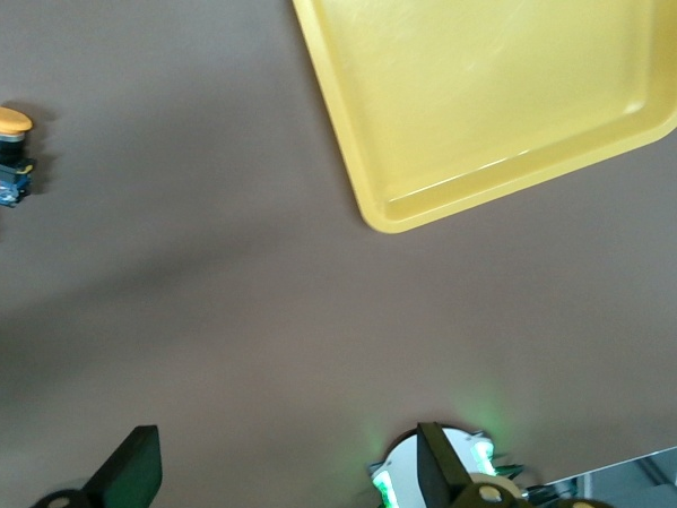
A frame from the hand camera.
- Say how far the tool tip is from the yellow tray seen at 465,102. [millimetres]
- 372mm
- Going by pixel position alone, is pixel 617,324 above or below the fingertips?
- above
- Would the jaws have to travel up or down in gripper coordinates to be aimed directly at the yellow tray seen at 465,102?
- up
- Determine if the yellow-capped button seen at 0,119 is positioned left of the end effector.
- yes
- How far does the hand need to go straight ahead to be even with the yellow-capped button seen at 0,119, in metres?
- 0.218m
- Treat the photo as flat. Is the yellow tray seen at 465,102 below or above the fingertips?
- above
